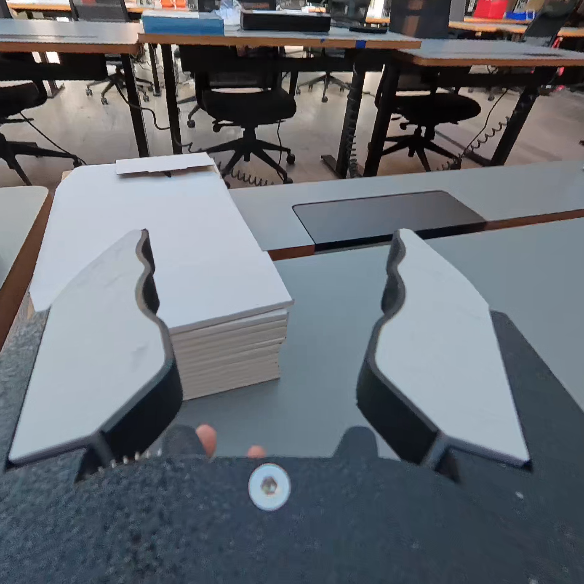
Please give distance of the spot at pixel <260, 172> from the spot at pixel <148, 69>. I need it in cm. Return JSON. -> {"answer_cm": 326.3}
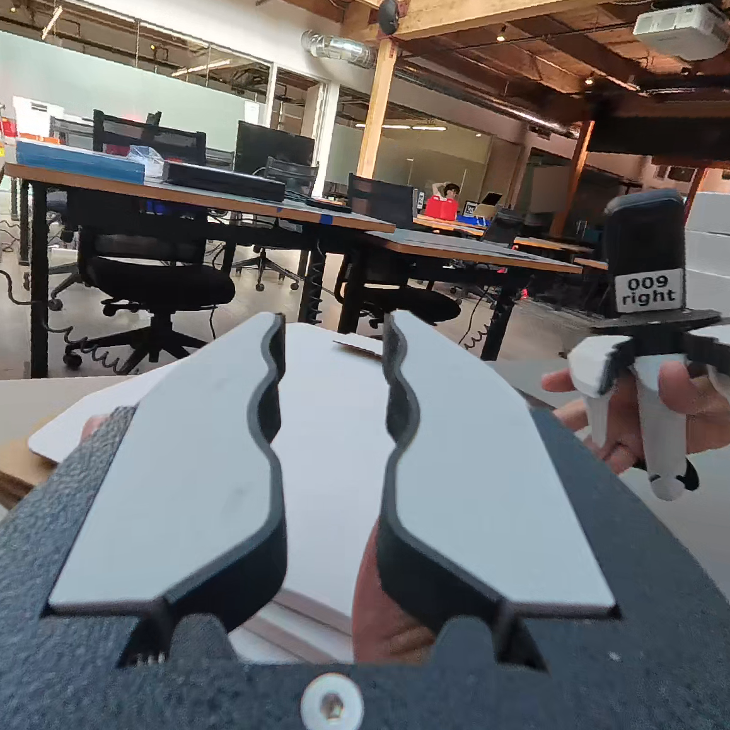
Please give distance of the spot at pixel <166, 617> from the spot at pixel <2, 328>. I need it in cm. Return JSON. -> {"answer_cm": 275.2}
